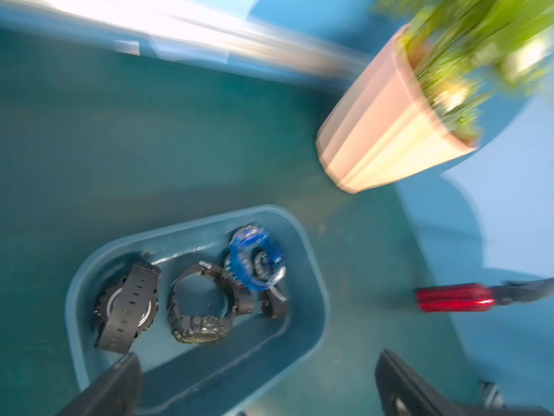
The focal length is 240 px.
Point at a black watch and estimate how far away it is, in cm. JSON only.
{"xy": [194, 329], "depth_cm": 22.0}
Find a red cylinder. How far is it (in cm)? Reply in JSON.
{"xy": [465, 297], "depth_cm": 43.5}
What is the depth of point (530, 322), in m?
0.450
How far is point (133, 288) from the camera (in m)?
0.192
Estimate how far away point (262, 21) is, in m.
0.354
